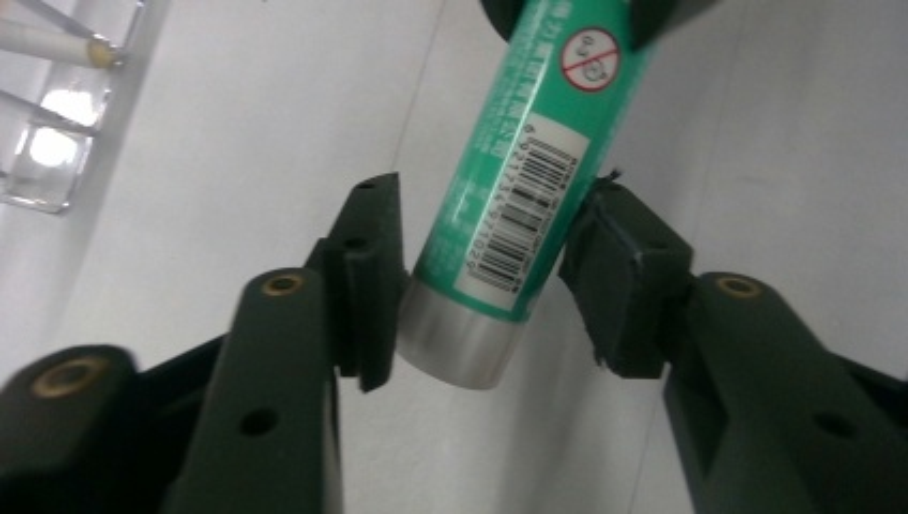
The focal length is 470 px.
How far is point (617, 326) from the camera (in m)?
0.072
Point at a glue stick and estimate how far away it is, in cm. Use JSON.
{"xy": [572, 67], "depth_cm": 7.8}
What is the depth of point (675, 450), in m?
0.110
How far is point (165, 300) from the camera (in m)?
0.183
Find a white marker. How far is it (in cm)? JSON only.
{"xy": [26, 39], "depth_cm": 19.2}
